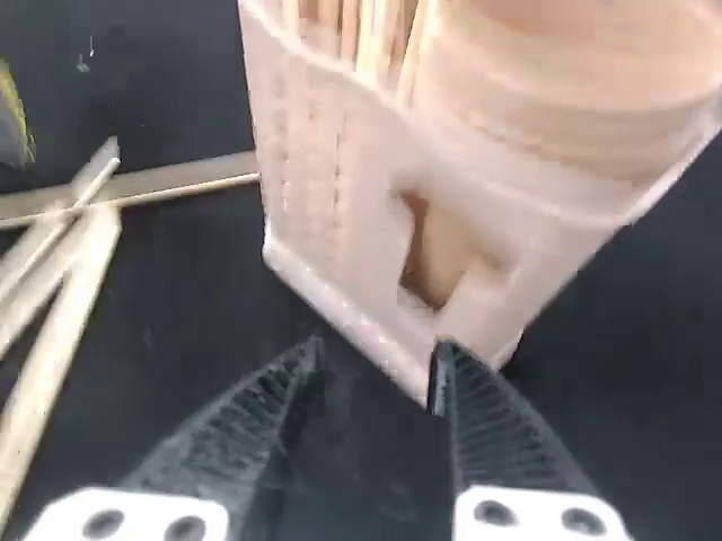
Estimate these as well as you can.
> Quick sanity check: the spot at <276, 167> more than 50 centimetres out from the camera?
No.
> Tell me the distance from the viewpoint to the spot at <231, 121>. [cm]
31.3
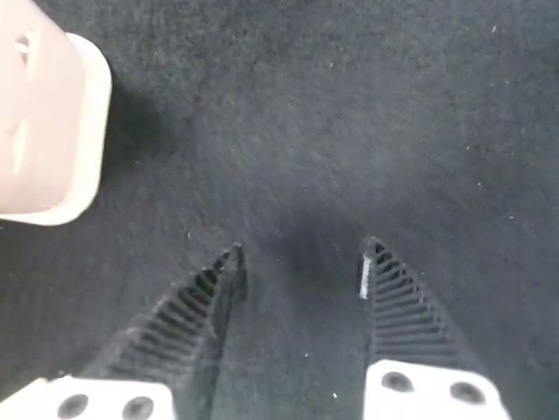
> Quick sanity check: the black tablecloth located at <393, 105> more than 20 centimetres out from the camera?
No.
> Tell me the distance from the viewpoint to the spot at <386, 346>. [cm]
8.7
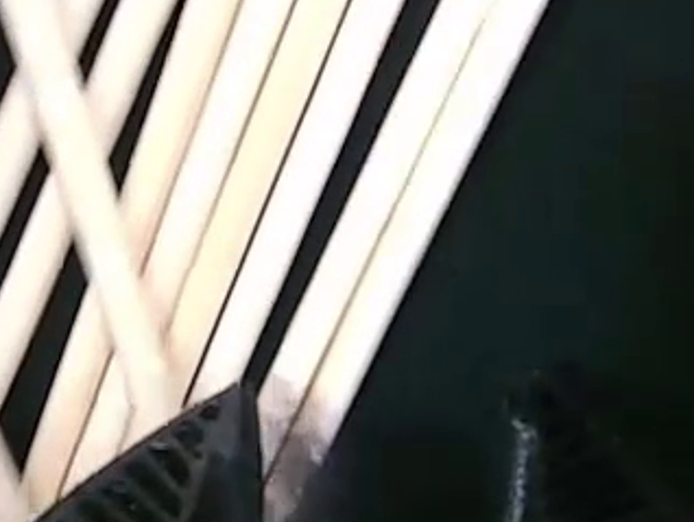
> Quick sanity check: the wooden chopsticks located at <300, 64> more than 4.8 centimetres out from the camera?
Yes.
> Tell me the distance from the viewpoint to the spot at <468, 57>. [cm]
11.9
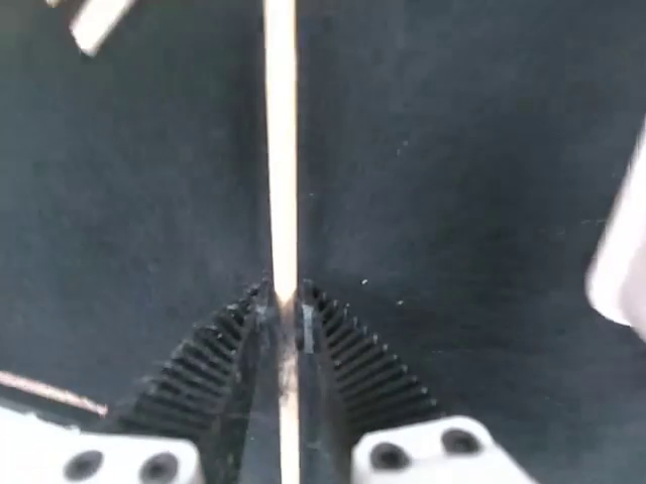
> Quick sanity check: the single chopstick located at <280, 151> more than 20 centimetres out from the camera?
No.
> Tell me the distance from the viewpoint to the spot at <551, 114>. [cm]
11.7
